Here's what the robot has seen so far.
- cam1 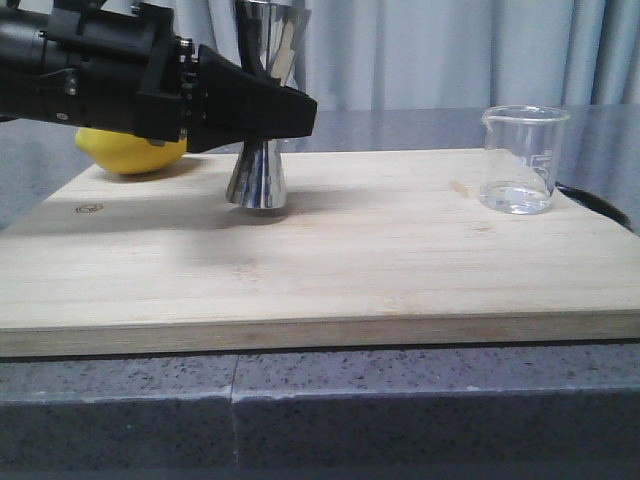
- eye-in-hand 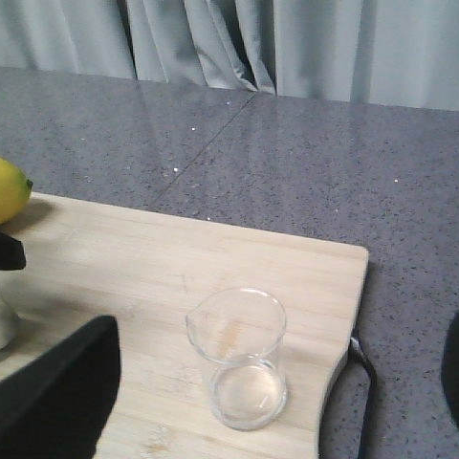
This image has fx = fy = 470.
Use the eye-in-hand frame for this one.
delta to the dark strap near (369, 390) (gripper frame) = Right: 0.047 metres; down: 0.116 metres; forward: 0.120 metres.
